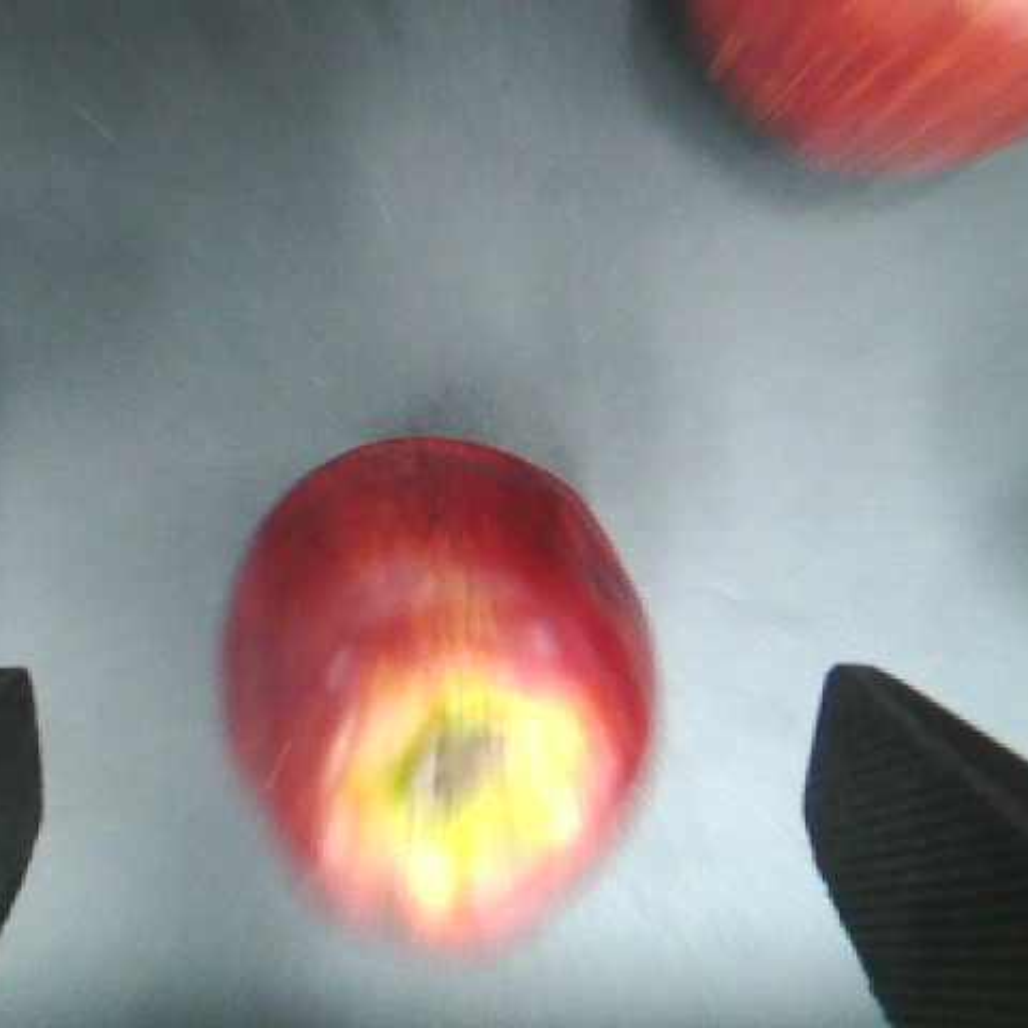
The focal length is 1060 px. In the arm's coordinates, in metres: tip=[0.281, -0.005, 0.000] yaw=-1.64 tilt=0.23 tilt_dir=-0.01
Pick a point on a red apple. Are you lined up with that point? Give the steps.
Red apple: at (879, 86)
Where the gripper would land: (426, 681)
Error right in the image ~ 0.068 m
Error up in the image ~ 0.086 m
Image right, in the arm's axes = (cos(yaw), sin(yaw)) = (cos(-1.64), sin(-1.64)) = (-0.069, -0.998)
Image up, in the arm's axes = (-sin(yaw), cos(yaw)) = (0.998, -0.069)
Move = error right * image right + error up * image up = 0.068 * (-0.069, -0.998) + 0.086 * (0.998, -0.069) = (0.081, -0.074) m
Goal = tip + move = (0.281, -0.005) + (0.081, -0.074) = (0.362, -0.079) m
Length of the move = sqrt(0.081**2 + (-0.074)**2) = 0.110 m
Lined up (within 0.02 m)? 0.110 >= 0.02, so no
